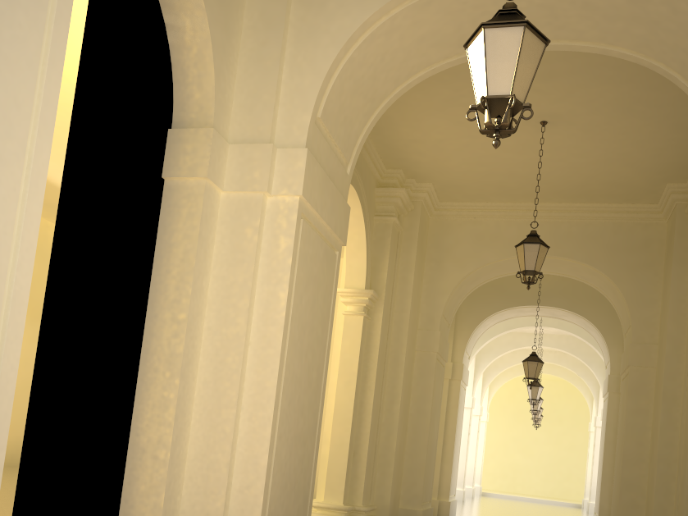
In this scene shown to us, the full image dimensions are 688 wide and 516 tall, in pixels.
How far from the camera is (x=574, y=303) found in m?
18.3

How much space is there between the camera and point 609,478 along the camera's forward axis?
55.2 feet

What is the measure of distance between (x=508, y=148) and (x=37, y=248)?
13143 millimetres

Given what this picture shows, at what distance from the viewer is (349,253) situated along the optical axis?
1283 centimetres

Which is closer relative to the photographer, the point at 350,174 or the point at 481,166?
the point at 350,174

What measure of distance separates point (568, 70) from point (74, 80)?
743 cm

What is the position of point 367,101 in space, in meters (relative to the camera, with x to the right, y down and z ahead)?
(0.24, -1.54, 7.62)

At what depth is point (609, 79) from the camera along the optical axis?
9.98 m

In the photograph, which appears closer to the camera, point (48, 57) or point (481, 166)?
point (48, 57)

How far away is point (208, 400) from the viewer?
603 centimetres

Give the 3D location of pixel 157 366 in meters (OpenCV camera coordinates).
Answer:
(-1.56, 0.89, 5.92)

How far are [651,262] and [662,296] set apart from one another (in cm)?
70

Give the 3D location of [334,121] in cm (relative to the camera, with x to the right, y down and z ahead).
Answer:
(-10, -126, 715)

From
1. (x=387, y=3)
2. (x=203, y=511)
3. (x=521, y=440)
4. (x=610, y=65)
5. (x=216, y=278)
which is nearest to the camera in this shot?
(x=203, y=511)

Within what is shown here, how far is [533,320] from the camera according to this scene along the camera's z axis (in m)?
23.6

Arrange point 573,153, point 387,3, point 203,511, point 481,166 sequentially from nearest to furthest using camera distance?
1. point 203,511
2. point 387,3
3. point 573,153
4. point 481,166

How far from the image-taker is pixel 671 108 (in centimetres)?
1050

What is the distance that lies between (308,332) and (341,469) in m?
5.99

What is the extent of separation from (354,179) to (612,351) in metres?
9.34

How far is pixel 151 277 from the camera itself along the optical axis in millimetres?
6162

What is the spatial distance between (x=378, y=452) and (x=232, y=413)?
7.55 m

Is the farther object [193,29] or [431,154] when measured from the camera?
[431,154]

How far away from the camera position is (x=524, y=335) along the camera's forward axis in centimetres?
2726
